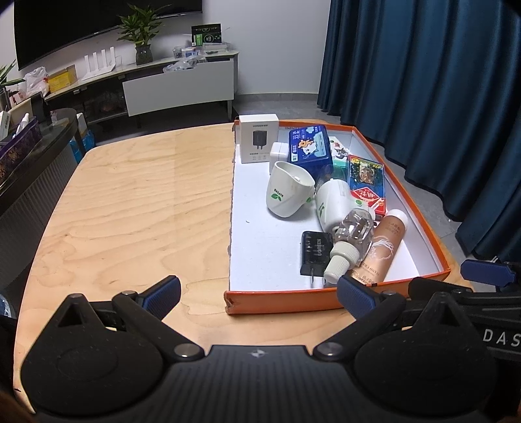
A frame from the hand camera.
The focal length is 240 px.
(1) The orange-rimmed white tray at <266, 282> stays where it is. Does the white box at <259, 129> need to move up or down in the image to get there?
Solution: down
(2) Is the 2 cm opening of the gripper too small for the white box at <259, 129>?
Solution: Yes
(3) To get the small blue box at <310, 152> to the orange-rimmed white tray at <266, 282>, which way does it have to go in the frame: down or up?
Solution: down
